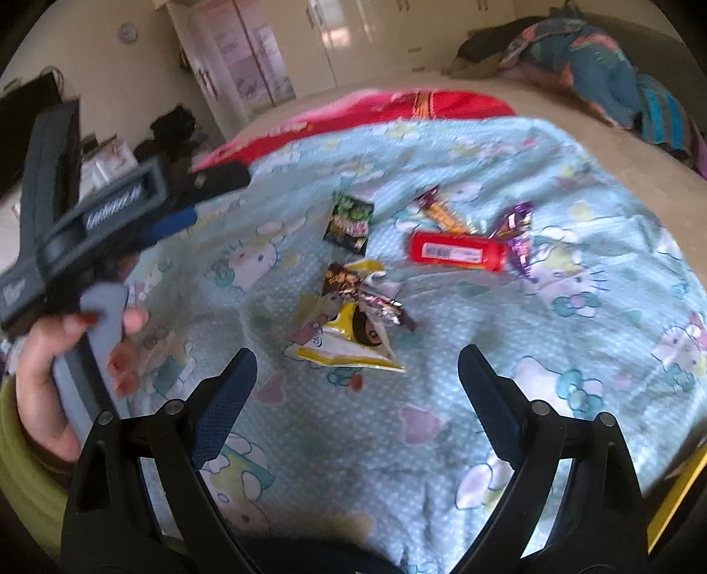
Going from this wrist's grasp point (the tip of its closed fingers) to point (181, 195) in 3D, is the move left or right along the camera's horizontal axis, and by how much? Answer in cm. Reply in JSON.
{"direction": "left", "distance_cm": 7.7}

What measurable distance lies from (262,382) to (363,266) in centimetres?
12.9

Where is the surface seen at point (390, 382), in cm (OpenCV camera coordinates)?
(2.6, 7.1, 18.0)

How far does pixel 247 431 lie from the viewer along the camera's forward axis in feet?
0.561

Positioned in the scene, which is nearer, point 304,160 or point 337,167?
point 337,167

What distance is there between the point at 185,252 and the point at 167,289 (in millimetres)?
68

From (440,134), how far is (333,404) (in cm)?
45.9

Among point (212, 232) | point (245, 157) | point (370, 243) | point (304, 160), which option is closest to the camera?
point (370, 243)

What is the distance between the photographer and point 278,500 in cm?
13.4

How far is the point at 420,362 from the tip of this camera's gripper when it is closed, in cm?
7.7

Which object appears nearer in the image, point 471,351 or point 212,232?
point 471,351

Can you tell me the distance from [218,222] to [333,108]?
0.565m

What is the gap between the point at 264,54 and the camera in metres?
2.292

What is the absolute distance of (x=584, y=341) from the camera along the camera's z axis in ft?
0.521

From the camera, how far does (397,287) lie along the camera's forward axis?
9.61 inches

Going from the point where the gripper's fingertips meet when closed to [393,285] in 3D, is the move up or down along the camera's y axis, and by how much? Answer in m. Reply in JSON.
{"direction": "up", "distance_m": 0.033}

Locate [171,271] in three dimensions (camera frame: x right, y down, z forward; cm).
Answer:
(-27.5, -1.5, 34.4)

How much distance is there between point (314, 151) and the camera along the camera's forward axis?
0.464 meters

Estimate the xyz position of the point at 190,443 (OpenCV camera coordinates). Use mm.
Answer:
(-50, 50, 61)

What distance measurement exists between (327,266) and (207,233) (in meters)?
0.240

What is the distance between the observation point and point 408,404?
0.547 feet

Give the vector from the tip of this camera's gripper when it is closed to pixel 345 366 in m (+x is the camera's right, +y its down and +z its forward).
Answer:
(-0.007, 0.023, 0.055)

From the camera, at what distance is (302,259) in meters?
0.269

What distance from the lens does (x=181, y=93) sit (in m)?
1.625

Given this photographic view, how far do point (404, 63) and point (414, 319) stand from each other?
2.686 m

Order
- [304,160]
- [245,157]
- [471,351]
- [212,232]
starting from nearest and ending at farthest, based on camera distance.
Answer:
[471,351] → [212,232] → [304,160] → [245,157]

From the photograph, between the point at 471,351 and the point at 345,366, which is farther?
the point at 345,366
